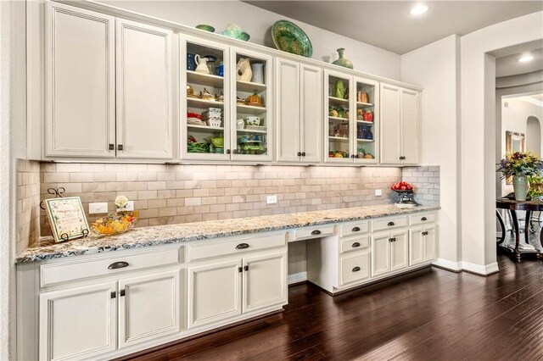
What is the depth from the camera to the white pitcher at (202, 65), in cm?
253.1
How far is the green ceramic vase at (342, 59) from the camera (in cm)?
348.0
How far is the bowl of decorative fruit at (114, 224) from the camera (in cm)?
209.8
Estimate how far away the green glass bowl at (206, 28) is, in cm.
258.7
